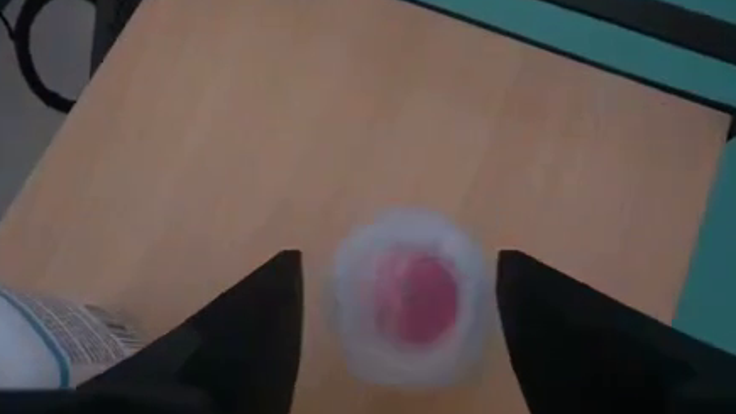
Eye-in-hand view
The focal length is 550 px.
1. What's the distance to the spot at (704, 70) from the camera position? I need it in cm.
The depth is 31.3 centimeters.
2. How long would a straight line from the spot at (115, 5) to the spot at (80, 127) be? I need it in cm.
Just about 61.1 centimeters.
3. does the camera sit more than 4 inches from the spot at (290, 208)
yes
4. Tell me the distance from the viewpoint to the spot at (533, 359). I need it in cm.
I'd say 9.1 centimeters.
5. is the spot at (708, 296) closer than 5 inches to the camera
no
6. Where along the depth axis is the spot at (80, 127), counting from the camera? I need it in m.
Around 0.167 meters.
